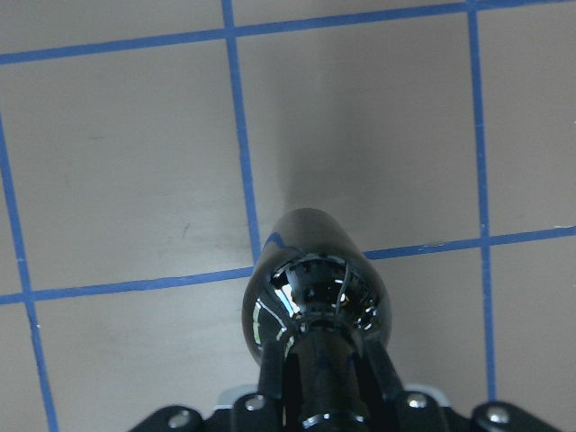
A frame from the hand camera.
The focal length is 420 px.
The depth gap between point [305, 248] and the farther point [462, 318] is twenty-five centimetres.
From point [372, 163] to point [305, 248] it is twenty-five centimetres.
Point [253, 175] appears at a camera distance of forty-three centimetres.
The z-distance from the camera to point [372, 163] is forty-three centimetres.
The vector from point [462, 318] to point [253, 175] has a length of twenty-seven centimetres.
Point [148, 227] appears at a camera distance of forty-three centimetres.
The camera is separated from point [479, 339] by forty-six centimetres.
